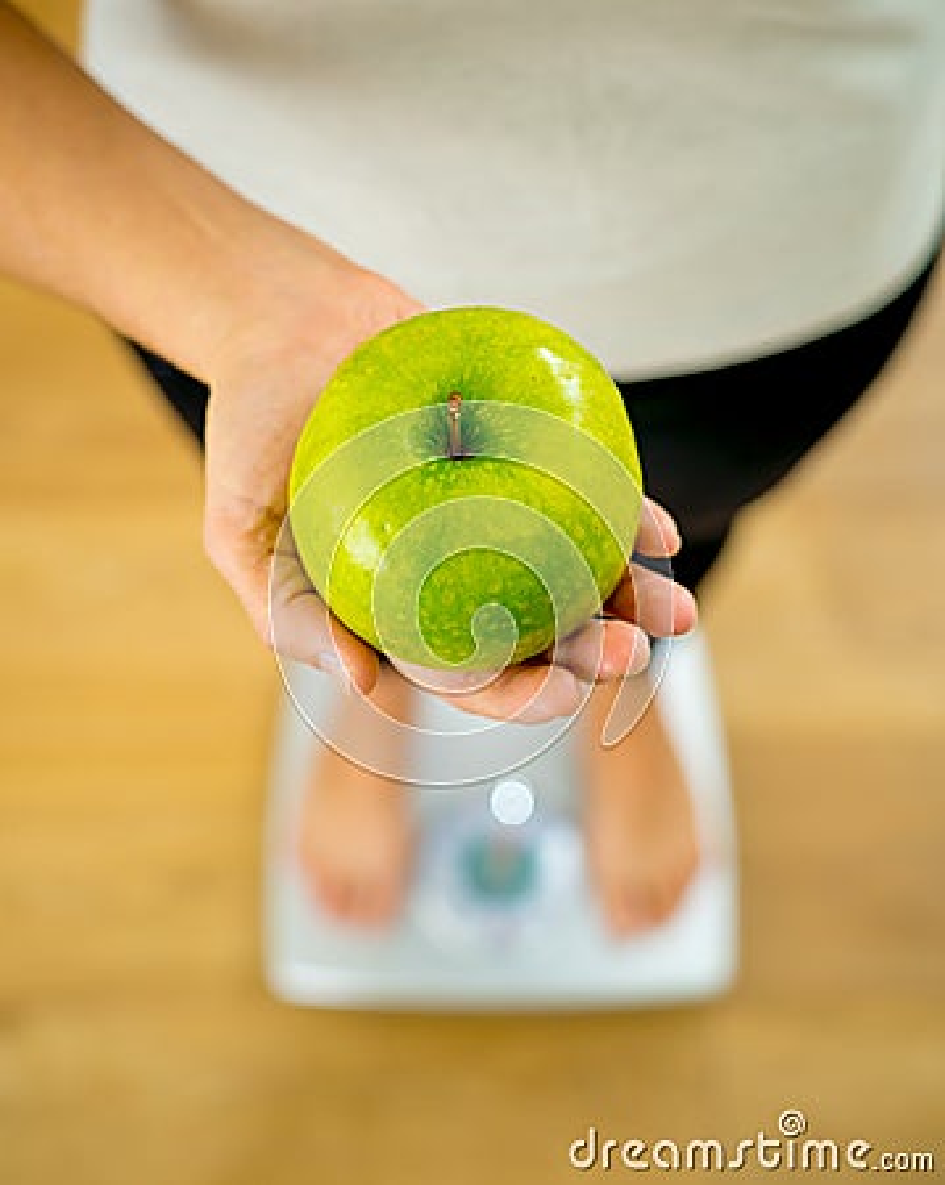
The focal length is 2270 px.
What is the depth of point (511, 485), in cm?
80.5
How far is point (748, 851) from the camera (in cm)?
142.2
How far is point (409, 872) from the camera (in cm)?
139.3
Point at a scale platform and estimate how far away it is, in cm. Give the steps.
Location: (501, 870)
Opposite edges: (264, 896), (733, 843)
Span in the image = sqrt((733 - 264)**2 + (896 - 843)**2) = 472 px
True span ~ 28.5 cm
Distance from the camera = focal length * true span / span in the image = 2270 * 28.5 / 472 = 137.1 cm
